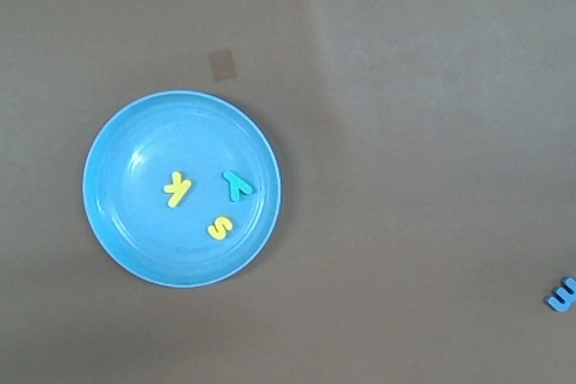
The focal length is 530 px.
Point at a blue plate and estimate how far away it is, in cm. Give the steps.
Location: (131, 236)
Endpoints: (83, 189), (281, 189)
Size in the image = 281 - 83 = 198 px
Real size: about 19.7 cm
Distance = focal length * real size / size in the image = 530 * 19.7 / 198 = 52.7 cm
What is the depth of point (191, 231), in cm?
55.7
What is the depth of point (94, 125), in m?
0.547
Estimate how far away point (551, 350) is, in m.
0.587
